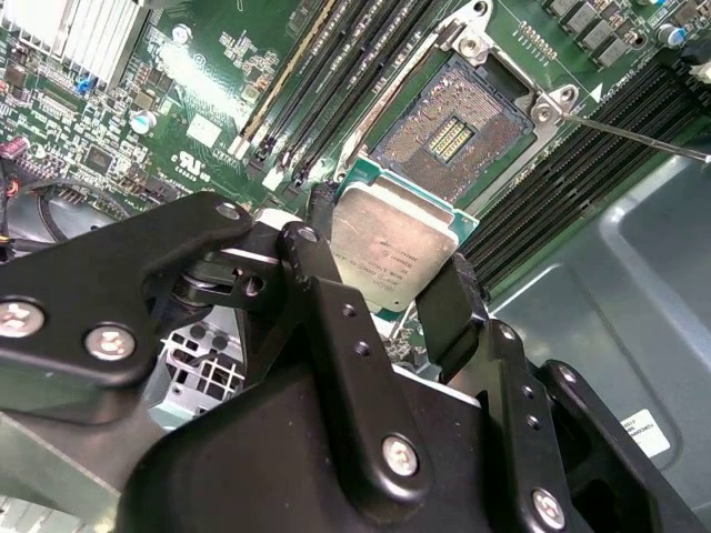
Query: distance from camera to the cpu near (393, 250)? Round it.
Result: 0.15 meters
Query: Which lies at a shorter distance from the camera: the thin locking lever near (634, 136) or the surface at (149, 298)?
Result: the surface at (149, 298)
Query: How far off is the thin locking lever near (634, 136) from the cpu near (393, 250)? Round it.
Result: 0.10 meters
